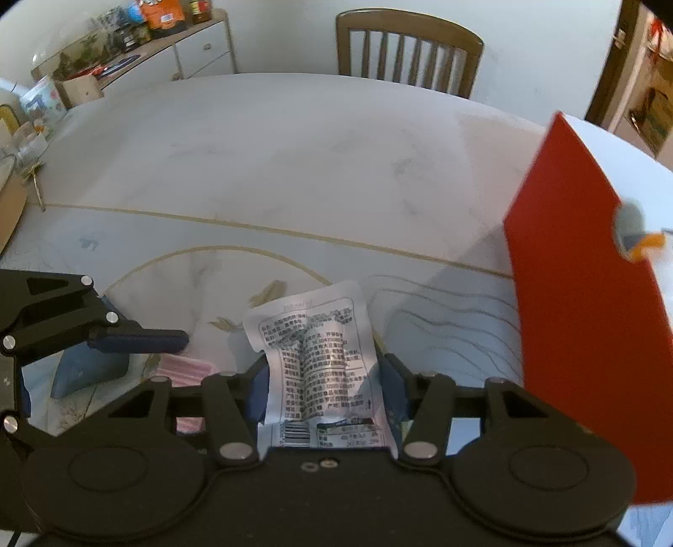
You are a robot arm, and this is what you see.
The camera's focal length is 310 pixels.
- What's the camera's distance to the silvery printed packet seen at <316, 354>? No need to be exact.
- roughly 0.13 metres
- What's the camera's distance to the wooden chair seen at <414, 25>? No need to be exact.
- roughly 0.66 metres
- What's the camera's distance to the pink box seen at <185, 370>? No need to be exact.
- roughly 0.16 metres
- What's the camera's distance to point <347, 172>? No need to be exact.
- roughly 0.26 metres
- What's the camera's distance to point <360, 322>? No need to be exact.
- roughly 0.14 metres
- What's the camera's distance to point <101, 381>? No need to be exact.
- roughly 0.16 metres
